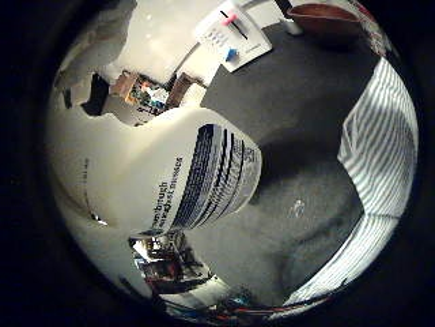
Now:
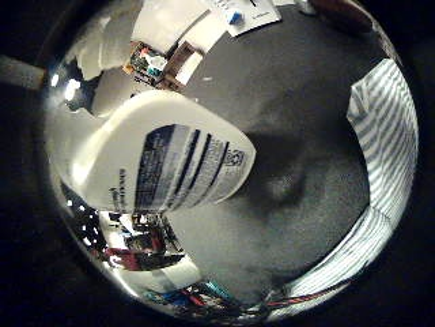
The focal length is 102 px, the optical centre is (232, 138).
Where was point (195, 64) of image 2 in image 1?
[195, 95]
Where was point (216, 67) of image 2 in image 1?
[221, 106]
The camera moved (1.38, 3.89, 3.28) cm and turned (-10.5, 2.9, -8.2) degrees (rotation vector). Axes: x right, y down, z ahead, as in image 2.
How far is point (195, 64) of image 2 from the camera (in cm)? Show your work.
Match in image 1: (195, 95)
Lens distortion: too large to triangulate
Depth ≈ 70.3 cm
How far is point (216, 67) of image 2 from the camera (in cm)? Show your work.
Match in image 1: (221, 106)
Lens distortion: too large to triangulate
Depth ≈ 24.5 cm
